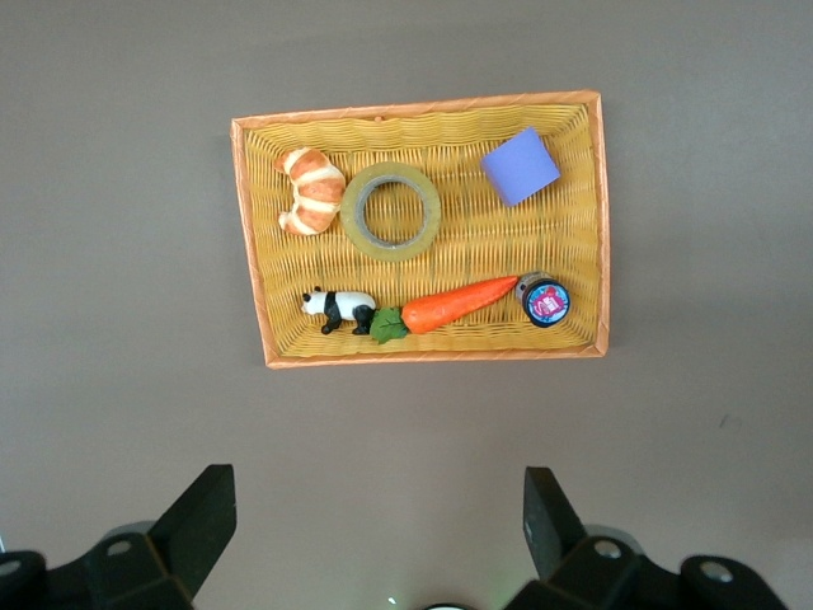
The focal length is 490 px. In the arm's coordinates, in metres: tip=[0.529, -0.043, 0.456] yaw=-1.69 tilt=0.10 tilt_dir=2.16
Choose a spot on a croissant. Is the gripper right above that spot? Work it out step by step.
Croissant: at (318, 178)
Spot straight below the gripper: (429, 307)
Gap right in the picture ≈ -0.121 m
Gap up in the picture ≈ 0.150 m
Picture right, in the arm's axes = (cos(yaw), sin(yaw)) = (cos(-1.69), sin(-1.69)) = (-0.119, -0.993)
Picture up, in the arm's axes = (-sin(yaw), cos(yaw)) = (0.993, -0.119)
Move = gap right * picture right + gap up * picture up = -0.121 * (-0.119, -0.993) + 0.150 * (0.993, -0.119) = (0.163, 0.102) m
New position = tip + move = (0.529, -0.043) + (0.163, 0.102) = (0.692, 0.059) m
Distance to move = sqrt(0.163^2 + 0.102^2) = 0.192 m
Lined up (within 0.02 m)? 0.192 >= 0.02, so no
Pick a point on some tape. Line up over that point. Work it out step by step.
Tape: at (385, 172)
Spot straight below the gripper: (429, 307)
Gap right in the picture ≈ -0.045 m
Gap up in the picture ≈ 0.154 m
Picture right, in the arm's axes = (cos(yaw), sin(yaw)) = (cos(-1.69), sin(-1.69)) = (-0.119, -0.993)
Picture up, in the arm's axes = (-sin(yaw), cos(yaw)) = (0.993, -0.119)
Move = gap right * picture right + gap up * picture up = -0.045 * (-0.119, -0.993) + 0.154 * (0.993, -0.119) = (0.158, 0.026) m
New position = tip + move = (0.529, -0.043) + (0.158, 0.026) = (0.687, -0.017) m
Distance to move = sqrt(0.158^2 + 0.026^2) = 0.160 m
Lined up already (within 0.02 m)? 0.160 >= 0.02, so no
